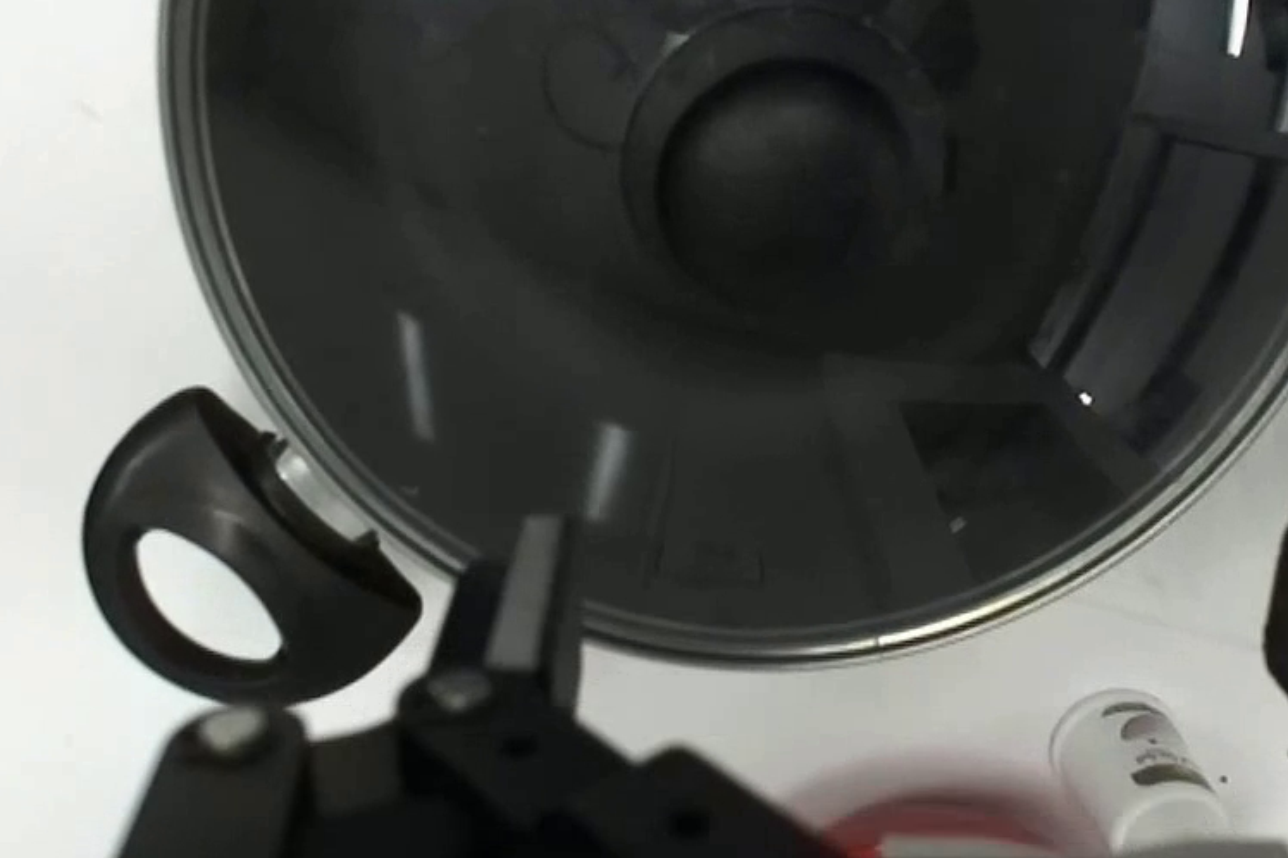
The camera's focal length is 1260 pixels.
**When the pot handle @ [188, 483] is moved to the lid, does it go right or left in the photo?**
right

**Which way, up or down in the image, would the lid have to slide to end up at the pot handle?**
down

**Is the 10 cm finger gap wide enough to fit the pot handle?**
yes

